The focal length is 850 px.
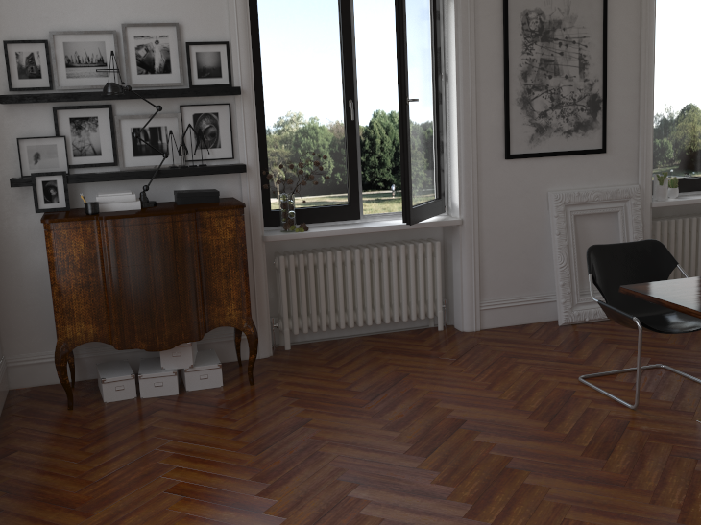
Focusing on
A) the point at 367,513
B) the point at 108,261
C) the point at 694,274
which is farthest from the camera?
the point at 694,274

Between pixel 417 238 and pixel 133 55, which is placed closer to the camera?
pixel 133 55

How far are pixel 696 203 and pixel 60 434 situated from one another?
5488mm

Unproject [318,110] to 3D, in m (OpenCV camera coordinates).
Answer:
(-0.24, -1.14, 6.41)

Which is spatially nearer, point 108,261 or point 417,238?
point 108,261

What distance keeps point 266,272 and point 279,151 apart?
92 cm

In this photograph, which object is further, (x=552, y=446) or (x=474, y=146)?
(x=474, y=146)

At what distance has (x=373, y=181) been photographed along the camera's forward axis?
9.83 m

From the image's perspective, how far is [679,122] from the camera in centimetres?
731

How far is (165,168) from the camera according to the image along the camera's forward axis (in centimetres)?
584

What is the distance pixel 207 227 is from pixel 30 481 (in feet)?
6.09

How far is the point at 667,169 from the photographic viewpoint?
24.1ft

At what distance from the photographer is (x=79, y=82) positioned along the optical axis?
562 cm

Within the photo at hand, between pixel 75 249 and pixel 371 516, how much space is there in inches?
101

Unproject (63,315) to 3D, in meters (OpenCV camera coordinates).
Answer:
(-1.75, 0.32, 5.24)

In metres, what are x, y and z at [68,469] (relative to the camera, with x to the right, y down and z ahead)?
(-1.46, 1.08, 4.43)

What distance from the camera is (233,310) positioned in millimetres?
5522

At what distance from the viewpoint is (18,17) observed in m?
5.49

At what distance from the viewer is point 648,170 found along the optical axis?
22.8 feet

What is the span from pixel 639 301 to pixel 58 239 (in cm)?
358

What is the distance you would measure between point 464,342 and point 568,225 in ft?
4.27

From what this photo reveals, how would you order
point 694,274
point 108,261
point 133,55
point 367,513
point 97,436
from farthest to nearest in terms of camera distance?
1. point 694,274
2. point 133,55
3. point 108,261
4. point 97,436
5. point 367,513

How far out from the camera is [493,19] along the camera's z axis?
6.39m
